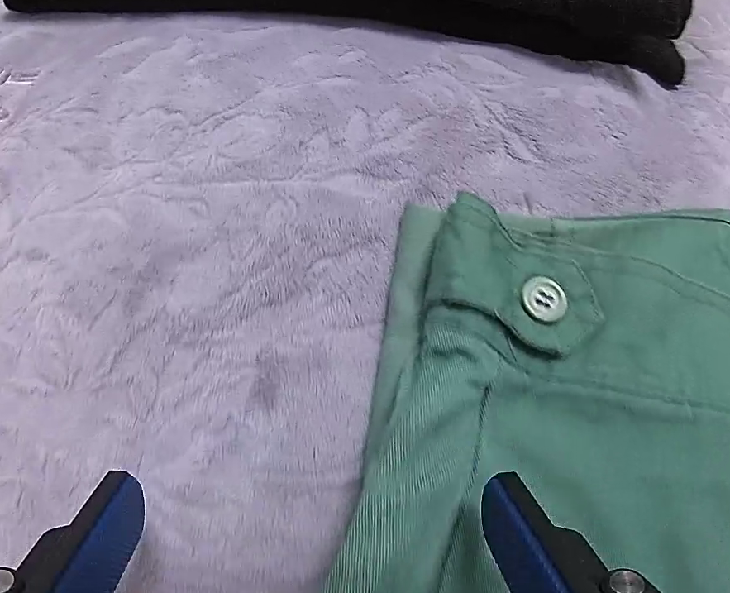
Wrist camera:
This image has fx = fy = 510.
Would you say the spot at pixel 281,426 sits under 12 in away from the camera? yes
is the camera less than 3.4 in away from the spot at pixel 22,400 no
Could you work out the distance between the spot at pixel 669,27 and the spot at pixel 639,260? around 5.8 in
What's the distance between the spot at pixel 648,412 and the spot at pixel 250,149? around 7.0 in
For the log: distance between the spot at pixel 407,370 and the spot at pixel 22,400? around 5.4 in
